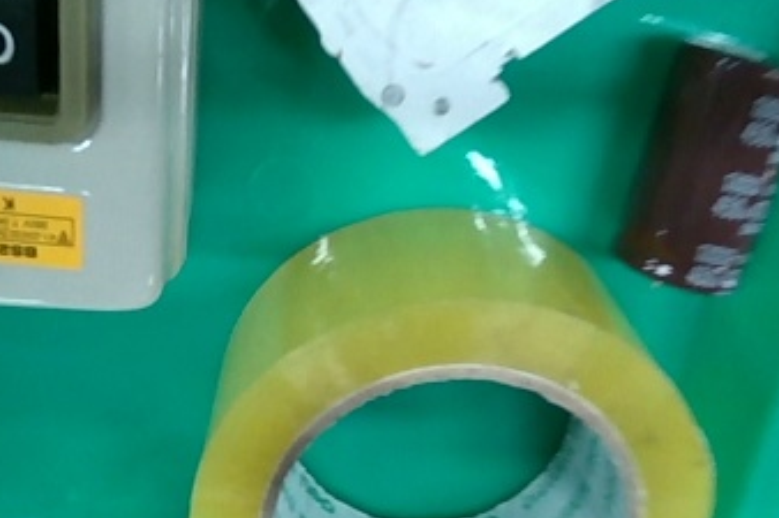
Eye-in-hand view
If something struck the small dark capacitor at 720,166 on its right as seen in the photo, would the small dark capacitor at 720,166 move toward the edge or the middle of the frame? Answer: The middle
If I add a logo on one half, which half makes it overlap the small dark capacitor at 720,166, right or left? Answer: Right
